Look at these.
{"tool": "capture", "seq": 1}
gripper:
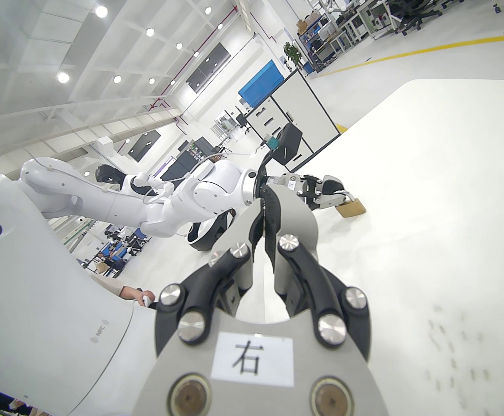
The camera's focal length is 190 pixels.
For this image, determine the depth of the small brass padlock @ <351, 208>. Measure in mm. About 346 mm.
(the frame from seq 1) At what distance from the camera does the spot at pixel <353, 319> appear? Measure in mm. About 73 mm.
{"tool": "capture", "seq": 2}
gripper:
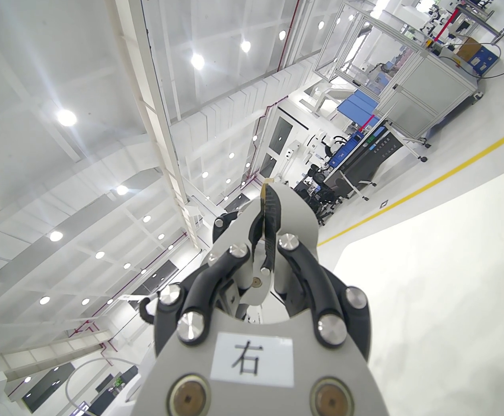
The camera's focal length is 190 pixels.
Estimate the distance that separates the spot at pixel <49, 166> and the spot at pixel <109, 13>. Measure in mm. About 2216 mm.
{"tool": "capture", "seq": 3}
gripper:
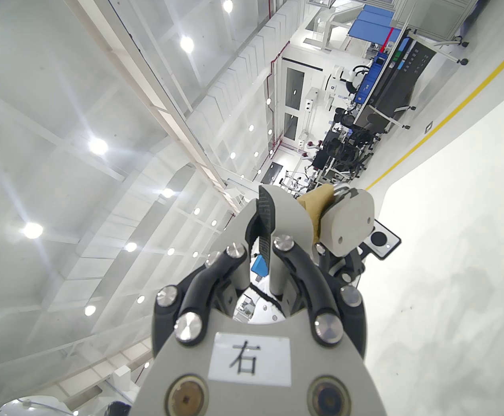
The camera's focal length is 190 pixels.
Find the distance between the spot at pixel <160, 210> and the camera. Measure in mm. About 4521 mm.
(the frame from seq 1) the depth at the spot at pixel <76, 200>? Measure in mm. About 440 mm.
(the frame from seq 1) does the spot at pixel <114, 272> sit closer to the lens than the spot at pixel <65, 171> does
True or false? False.
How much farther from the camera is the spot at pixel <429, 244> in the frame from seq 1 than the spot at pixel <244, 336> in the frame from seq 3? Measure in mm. 166 mm.
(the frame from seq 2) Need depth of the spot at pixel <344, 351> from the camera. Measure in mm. About 63 mm.
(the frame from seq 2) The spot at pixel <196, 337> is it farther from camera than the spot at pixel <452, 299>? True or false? False.
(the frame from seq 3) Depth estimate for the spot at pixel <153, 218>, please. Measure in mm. About 4442 mm.
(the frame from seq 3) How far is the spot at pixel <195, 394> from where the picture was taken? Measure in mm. About 55 mm.
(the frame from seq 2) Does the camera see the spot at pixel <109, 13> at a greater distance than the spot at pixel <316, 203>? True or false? False.
